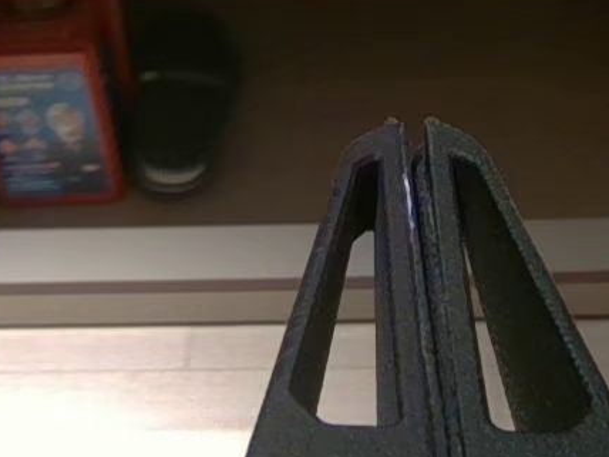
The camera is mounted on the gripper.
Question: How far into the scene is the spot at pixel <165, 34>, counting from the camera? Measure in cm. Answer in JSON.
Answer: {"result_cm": 106.4}

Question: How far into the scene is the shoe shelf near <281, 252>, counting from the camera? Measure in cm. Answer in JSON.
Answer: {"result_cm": 94.1}

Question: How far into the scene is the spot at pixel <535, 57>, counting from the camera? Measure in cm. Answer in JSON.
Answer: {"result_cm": 113.1}

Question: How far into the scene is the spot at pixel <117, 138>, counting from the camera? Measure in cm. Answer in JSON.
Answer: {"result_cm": 97.9}

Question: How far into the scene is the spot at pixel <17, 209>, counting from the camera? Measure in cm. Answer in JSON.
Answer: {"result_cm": 99.8}

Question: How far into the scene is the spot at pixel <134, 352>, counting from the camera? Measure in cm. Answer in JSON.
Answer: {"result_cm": 96.0}

